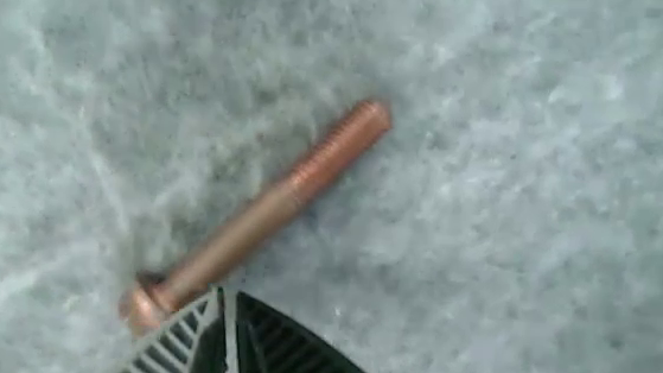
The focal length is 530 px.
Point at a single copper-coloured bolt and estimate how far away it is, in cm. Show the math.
Position in the image: (260, 219)
Endpoints: (125, 319), (390, 112)
Apparent span = √((390 - 125)² + (319 - 112)²) = 336 px
Real span ≈ 7.9 cm
Distance from the camera = focal length × real span / apparent span = 530 × 7.9 / 336 = 12.5 cm
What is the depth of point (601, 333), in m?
0.14
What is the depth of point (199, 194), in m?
0.12
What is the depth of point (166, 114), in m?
0.12
